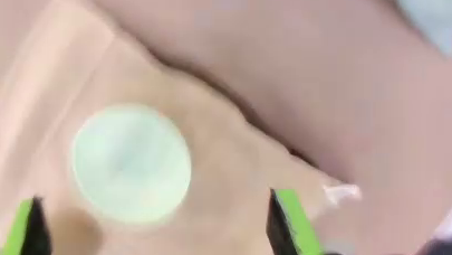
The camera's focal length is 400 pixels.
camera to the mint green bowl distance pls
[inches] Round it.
15 inches
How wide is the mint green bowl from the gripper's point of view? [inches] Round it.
5 inches
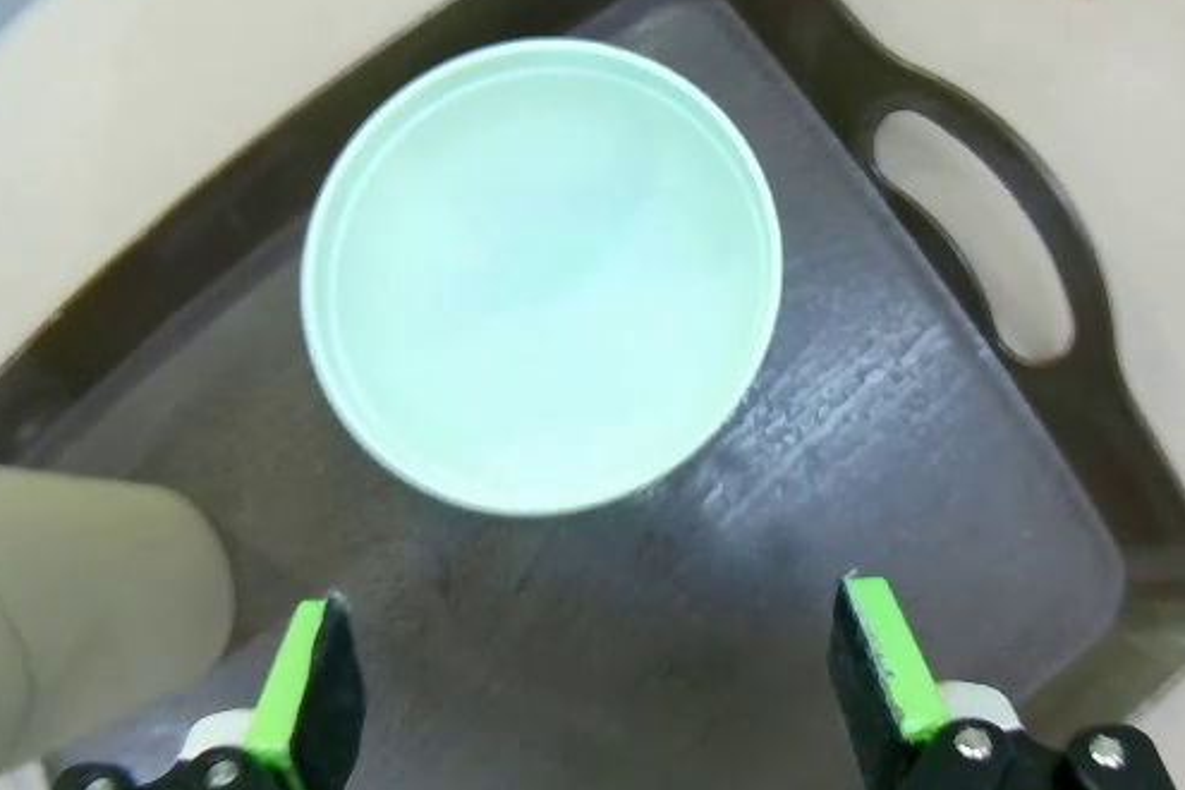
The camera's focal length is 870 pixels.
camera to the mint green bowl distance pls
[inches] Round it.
8 inches
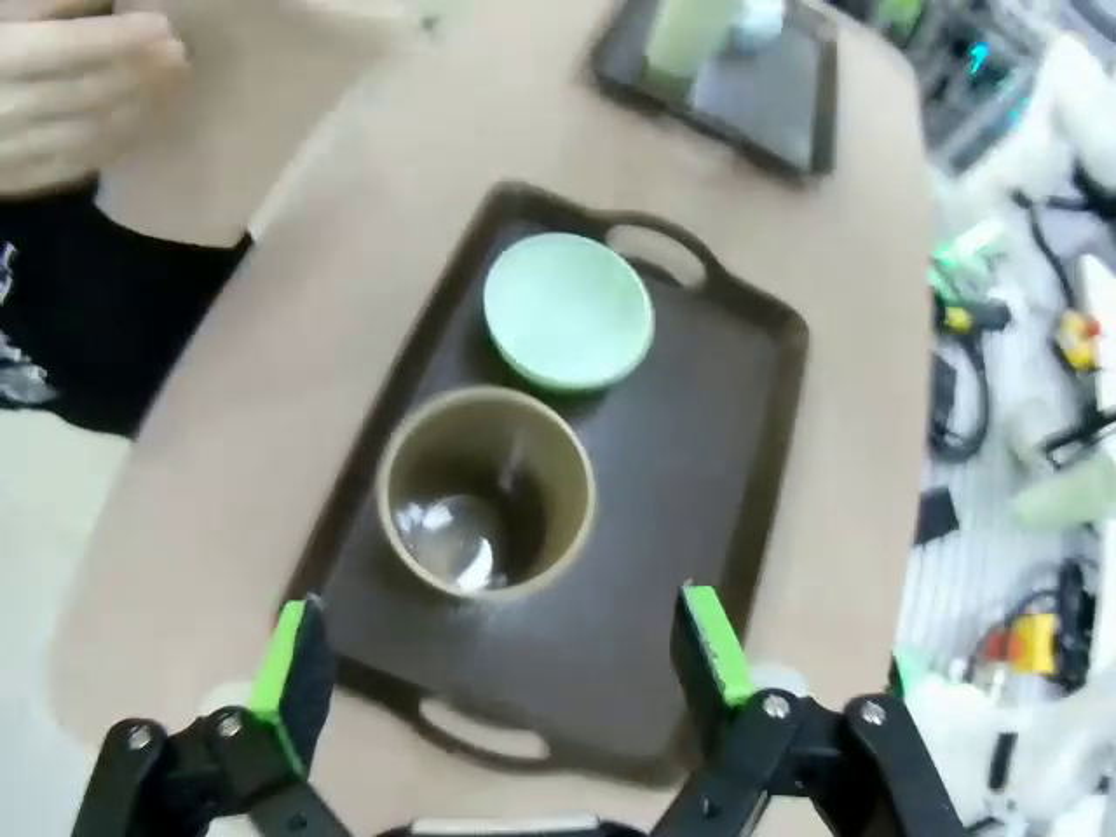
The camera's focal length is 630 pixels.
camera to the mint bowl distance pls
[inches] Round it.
17 inches
